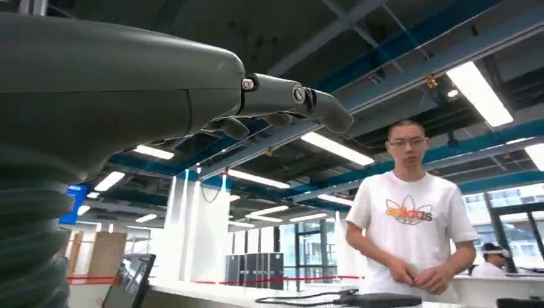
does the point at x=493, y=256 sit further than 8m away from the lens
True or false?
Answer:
False
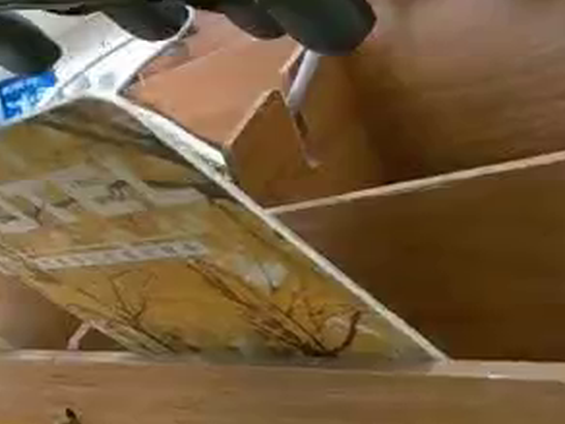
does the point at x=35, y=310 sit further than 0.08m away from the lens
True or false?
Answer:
True
